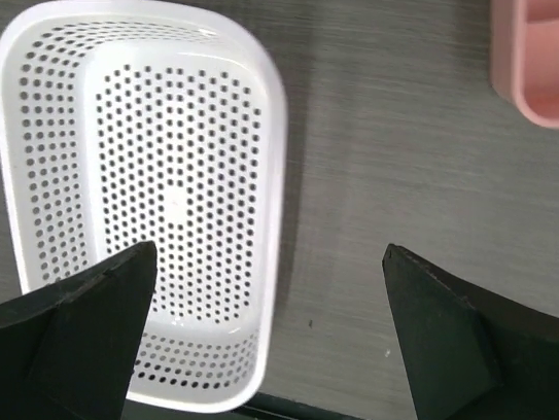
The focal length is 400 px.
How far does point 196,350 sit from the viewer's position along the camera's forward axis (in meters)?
0.44

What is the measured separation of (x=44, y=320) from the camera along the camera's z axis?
0.254ft

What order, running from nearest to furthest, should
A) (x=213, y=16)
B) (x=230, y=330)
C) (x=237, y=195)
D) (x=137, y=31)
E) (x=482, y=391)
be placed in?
(x=482, y=391), (x=213, y=16), (x=137, y=31), (x=237, y=195), (x=230, y=330)

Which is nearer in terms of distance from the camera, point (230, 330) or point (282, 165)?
point (282, 165)

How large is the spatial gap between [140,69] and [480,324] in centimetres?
37.0

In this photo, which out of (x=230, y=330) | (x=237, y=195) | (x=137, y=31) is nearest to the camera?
(x=137, y=31)

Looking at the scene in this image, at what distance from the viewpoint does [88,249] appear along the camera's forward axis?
1.449 feet

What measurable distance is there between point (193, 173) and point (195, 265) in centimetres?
10.1

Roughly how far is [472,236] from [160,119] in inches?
12.41

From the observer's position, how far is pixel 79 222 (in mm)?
426

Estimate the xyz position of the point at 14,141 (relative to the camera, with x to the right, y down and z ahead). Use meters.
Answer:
(-0.226, -0.058, 0.337)

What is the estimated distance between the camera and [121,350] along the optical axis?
116 mm

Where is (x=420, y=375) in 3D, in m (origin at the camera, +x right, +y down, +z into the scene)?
(0.039, 0.046, 0.113)

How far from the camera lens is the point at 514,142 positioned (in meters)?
0.34

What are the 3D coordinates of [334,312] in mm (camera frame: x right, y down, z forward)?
(58, 108, 430)

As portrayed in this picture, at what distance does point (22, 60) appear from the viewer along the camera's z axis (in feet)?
1.03

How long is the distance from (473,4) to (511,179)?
150 mm

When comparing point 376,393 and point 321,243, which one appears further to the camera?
point 376,393

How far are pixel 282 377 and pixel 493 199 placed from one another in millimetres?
298

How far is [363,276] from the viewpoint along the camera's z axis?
0.41 meters

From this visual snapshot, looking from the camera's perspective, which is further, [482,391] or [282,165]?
[282,165]

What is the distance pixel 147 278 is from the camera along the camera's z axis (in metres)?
0.14

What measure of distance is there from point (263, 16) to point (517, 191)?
27.2 centimetres
